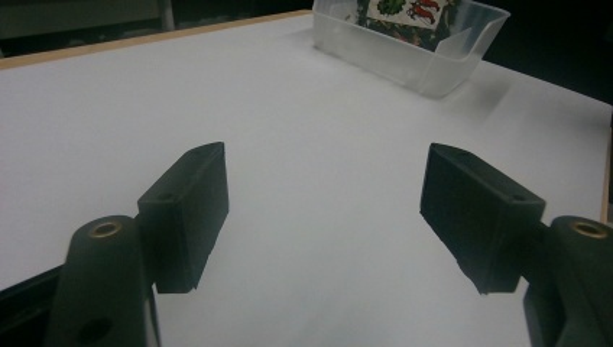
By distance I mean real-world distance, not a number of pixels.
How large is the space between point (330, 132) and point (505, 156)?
0.181 metres

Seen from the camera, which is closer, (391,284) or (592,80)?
(391,284)

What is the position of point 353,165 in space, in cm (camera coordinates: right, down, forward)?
(4.0, -0.7, 27.1)

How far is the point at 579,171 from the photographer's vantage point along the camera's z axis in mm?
317

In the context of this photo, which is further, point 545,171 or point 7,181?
point 545,171

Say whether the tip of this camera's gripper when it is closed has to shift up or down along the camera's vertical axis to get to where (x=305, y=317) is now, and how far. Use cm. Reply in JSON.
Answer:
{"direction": "down", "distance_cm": 8.0}

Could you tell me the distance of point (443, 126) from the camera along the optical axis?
34.8 cm

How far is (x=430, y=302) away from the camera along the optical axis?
181mm

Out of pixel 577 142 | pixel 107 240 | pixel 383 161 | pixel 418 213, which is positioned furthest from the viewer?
pixel 577 142

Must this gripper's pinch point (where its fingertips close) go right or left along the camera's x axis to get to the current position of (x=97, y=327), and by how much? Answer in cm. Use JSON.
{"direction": "left", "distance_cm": 3.9}

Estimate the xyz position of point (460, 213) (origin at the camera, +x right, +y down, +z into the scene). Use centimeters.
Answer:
(3.6, 0.9, 7.3)

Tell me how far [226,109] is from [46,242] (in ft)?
0.596

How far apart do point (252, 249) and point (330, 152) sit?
0.123 m

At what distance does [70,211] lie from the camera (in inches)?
7.60

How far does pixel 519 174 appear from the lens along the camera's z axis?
297 mm

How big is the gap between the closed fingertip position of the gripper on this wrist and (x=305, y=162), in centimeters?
15.7

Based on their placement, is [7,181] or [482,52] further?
[482,52]

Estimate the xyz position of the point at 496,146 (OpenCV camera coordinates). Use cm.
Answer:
(20.1, -2.9, 33.0)

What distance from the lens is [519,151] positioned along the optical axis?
0.330m

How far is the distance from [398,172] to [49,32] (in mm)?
1684

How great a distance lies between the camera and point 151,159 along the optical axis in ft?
0.783

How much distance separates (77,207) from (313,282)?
0.155m

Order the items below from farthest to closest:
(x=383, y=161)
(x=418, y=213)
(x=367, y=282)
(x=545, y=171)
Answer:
(x=545, y=171) > (x=383, y=161) > (x=418, y=213) > (x=367, y=282)

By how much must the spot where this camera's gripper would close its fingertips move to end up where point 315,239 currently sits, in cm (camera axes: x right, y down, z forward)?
(0.1, 4.7, 9.7)

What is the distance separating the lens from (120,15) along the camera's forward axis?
1491 mm

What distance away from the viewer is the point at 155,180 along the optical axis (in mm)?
223
